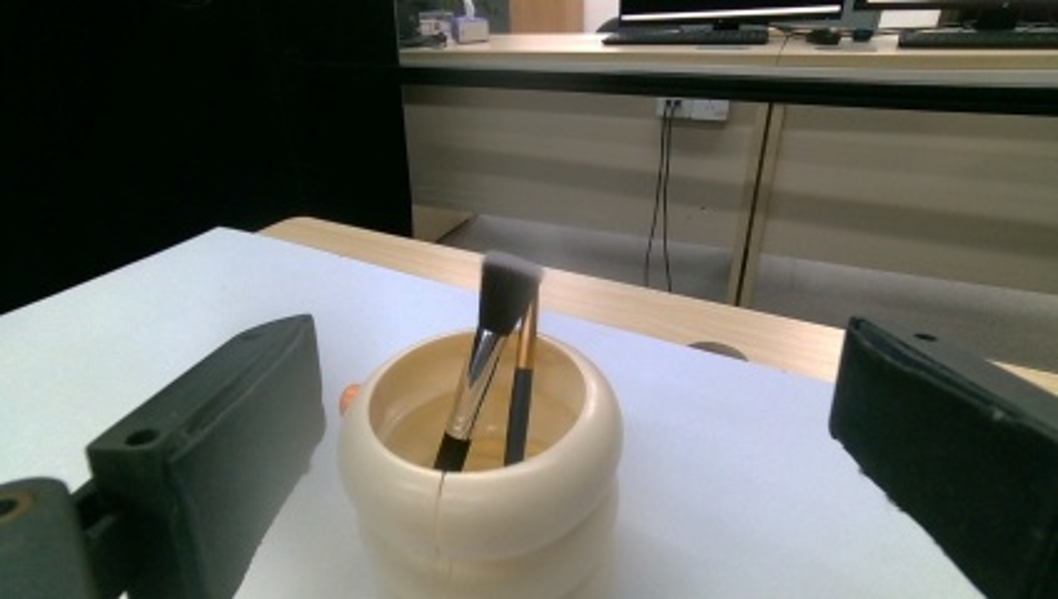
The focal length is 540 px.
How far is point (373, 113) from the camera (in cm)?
131.8
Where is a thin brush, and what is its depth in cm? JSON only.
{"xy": [527, 338], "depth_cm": 22.1}
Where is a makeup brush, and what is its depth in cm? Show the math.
Location: (512, 275)
Edges: (465, 460), (514, 259)
Size in pixels = √((514 − 465)² + (460 − 259)²) = 207 px
Physical size ≈ 8.4 cm
Depth = focal length × physical size ÷ size in pixels = 540 × 8.4 ÷ 207 = 21.9 cm
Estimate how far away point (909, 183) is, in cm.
123.4
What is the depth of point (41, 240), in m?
0.982
